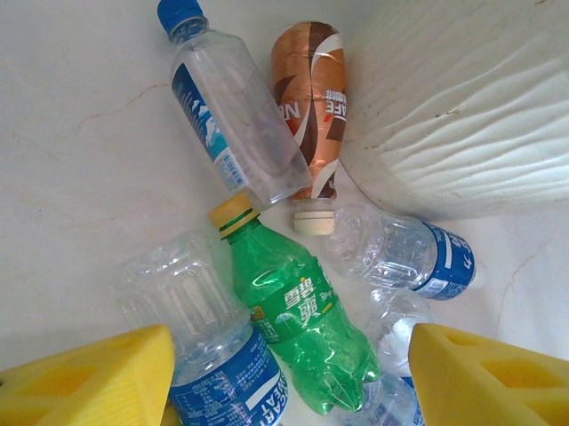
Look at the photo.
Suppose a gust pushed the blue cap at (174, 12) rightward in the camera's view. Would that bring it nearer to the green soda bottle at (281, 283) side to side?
Yes.
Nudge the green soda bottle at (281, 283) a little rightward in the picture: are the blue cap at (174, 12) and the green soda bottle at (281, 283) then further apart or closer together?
Further apart.
